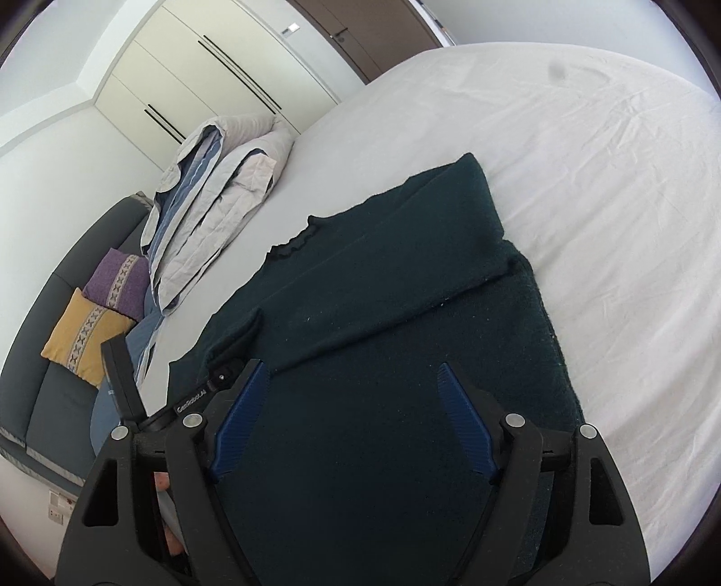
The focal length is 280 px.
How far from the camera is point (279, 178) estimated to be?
80.7 centimetres

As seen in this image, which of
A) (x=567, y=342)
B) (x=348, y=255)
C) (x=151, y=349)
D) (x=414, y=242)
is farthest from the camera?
(x=151, y=349)

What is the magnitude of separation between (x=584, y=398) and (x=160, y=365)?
808 millimetres

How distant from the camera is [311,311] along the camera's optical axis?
271 mm

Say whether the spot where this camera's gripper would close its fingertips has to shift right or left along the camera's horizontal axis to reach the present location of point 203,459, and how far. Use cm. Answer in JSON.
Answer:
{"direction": "left", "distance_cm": 4.4}

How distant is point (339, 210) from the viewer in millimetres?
374

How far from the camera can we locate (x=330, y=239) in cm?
32.6

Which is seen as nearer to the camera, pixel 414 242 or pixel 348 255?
pixel 414 242

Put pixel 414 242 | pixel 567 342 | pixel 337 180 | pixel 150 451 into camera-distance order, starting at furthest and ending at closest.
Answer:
pixel 337 180, pixel 414 242, pixel 567 342, pixel 150 451

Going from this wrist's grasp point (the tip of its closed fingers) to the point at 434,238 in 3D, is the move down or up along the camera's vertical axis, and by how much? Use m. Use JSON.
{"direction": "up", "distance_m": 0.075}

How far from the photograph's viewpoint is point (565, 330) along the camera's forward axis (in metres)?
0.119

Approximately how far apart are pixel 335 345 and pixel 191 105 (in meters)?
2.379

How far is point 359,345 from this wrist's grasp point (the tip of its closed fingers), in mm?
78

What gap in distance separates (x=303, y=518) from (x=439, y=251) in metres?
0.223

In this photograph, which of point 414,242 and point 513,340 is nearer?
point 513,340

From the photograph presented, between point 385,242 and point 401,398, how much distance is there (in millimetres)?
145

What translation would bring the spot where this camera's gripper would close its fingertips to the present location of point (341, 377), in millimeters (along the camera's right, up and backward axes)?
(-15, -31, -66)

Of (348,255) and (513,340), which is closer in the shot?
(513,340)

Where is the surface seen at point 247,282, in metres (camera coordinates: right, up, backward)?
(-0.182, 0.005, -0.422)

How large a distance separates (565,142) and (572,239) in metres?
0.130

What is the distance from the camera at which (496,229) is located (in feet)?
0.600

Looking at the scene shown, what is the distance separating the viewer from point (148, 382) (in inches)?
23.41

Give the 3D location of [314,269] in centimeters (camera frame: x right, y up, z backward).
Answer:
(-5.1, 1.9, -30.9)

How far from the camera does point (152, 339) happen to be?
777 mm

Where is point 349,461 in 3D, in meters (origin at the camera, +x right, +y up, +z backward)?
(-0.006, -0.109, -0.147)

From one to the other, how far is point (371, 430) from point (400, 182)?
267 mm

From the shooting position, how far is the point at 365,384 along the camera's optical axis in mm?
179
